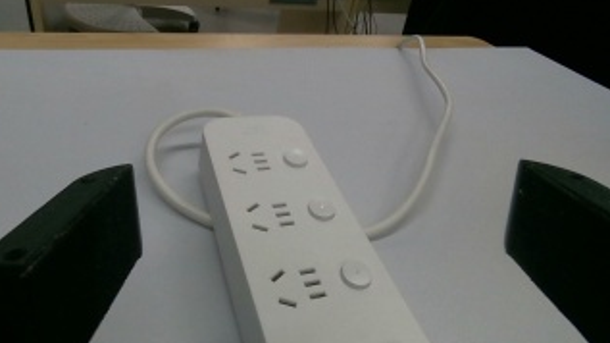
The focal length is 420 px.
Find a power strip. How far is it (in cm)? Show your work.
Location: (305, 243)
Edge pixels: (235, 311), (365, 235)
Size in the image = √((365 − 235)² + (311 − 235)²) = 151 px
Real size ≈ 7.4 cm
Depth = focal length × real size / size in the image = 420 × 7.4 / 151 = 20.6 cm
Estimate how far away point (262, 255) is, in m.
0.193
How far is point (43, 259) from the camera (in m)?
0.064
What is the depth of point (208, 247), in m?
0.236
